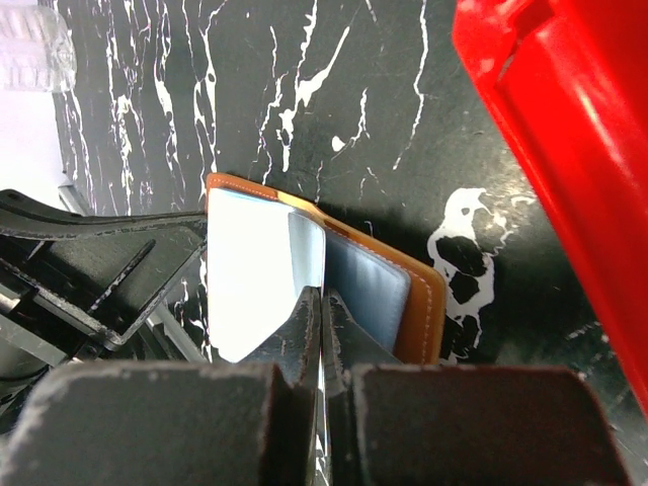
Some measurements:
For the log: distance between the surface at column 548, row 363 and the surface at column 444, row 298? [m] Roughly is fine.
Approximately 0.03 m

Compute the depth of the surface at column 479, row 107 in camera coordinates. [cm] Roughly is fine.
Approximately 11 cm

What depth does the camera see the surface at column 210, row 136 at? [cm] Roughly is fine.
Approximately 22 cm

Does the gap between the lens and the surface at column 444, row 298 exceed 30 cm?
No

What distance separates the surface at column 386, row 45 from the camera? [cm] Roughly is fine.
Approximately 12 cm

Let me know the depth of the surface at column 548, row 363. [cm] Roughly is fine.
Approximately 11 cm

